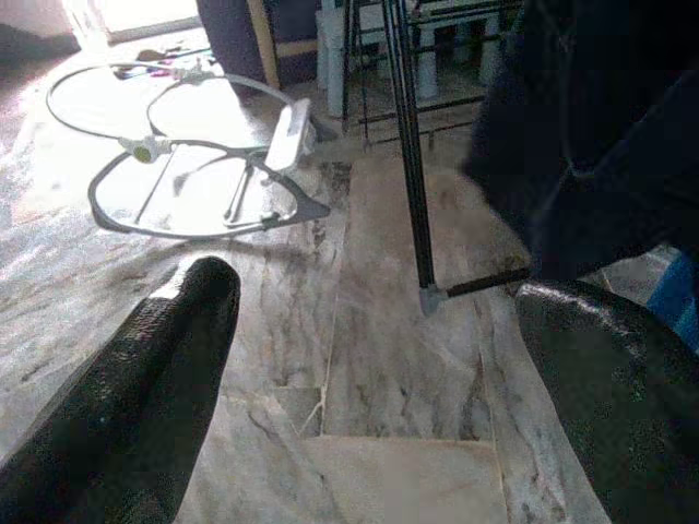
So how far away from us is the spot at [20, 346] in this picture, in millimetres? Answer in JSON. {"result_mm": 899}
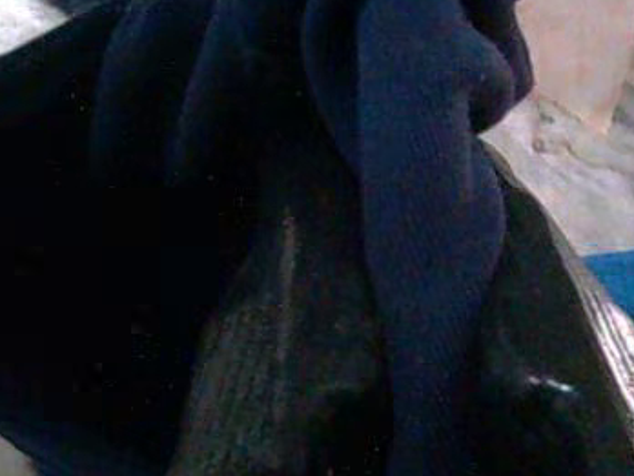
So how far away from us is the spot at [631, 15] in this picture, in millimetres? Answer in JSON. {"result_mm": 1062}
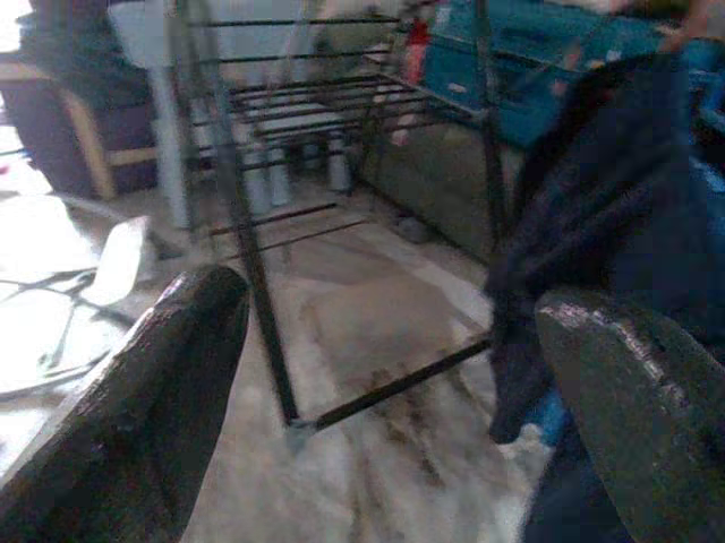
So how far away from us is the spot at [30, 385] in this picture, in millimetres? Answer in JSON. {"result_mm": 882}
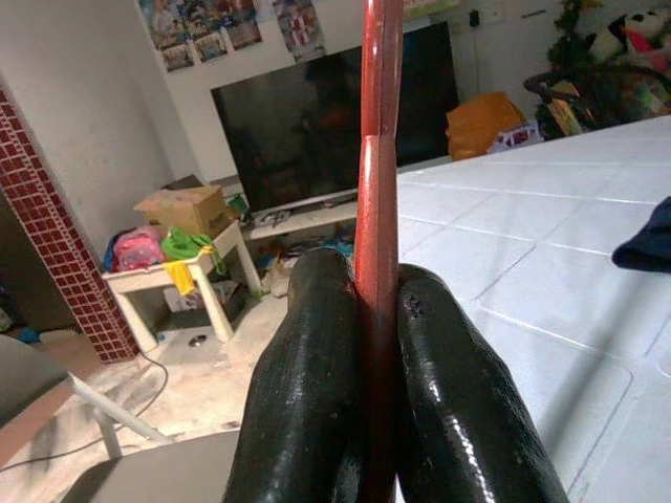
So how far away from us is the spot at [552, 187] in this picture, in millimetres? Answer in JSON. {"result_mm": 473}
